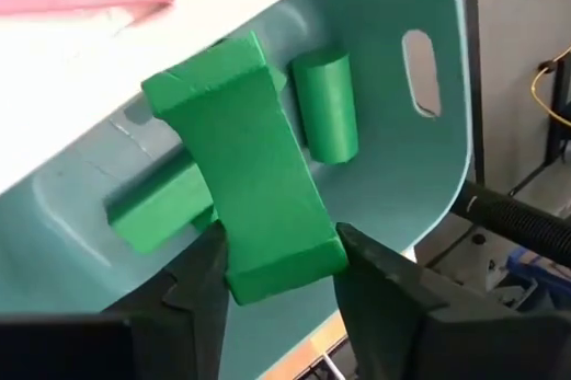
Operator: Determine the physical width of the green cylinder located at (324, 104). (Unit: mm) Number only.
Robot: 32
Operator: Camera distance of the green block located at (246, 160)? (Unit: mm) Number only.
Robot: 92
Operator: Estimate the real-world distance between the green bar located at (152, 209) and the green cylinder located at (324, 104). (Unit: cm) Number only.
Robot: 11.2
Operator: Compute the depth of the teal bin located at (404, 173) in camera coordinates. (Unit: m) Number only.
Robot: 0.206
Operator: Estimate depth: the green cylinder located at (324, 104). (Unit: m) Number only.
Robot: 0.203
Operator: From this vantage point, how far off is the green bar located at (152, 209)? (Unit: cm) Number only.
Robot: 19.0
